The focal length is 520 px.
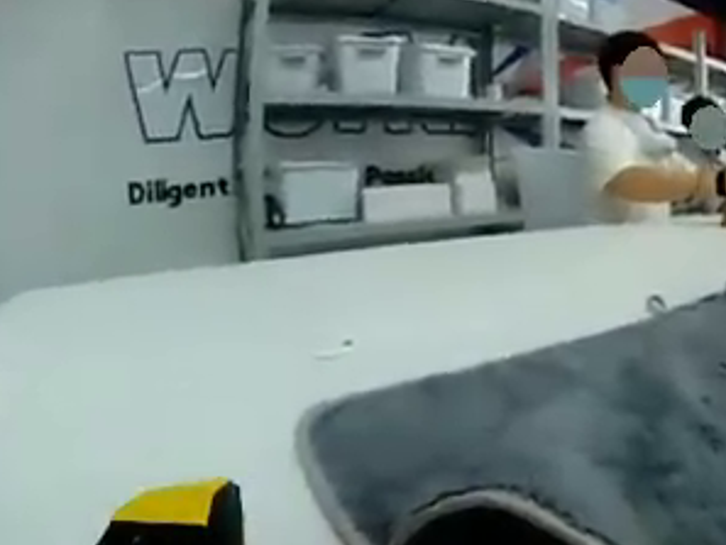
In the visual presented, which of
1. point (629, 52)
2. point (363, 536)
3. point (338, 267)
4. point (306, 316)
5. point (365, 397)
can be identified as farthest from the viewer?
point (629, 52)

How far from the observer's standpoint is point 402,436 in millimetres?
261

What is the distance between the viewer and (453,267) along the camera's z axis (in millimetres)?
789

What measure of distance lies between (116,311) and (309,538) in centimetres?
56.5

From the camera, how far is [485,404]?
11.18 inches

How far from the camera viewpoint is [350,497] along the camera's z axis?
0.209 metres

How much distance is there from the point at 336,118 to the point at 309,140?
192 millimetres

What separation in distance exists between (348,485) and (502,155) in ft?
10.239

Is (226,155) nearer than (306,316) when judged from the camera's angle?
No

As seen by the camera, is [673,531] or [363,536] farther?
[363,536]

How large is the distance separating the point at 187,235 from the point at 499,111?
1707 millimetres

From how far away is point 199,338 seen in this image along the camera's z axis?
0.501 meters

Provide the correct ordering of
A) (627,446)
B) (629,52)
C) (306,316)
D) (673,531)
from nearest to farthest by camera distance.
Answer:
1. (673,531)
2. (627,446)
3. (306,316)
4. (629,52)

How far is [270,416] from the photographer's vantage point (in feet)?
1.016

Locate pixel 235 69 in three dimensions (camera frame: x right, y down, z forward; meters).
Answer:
(-0.717, -1.009, 2.504)

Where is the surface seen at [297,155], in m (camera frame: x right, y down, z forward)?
(-0.370, -0.605, 2.703)

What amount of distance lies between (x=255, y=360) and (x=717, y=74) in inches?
176.72

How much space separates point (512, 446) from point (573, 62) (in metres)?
3.613

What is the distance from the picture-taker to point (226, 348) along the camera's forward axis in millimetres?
457

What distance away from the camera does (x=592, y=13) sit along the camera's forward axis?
2.628m

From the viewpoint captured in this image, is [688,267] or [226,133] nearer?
[688,267]

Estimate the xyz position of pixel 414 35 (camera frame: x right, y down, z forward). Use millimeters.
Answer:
(231, -1384, 2830)

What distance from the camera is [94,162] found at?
2288mm
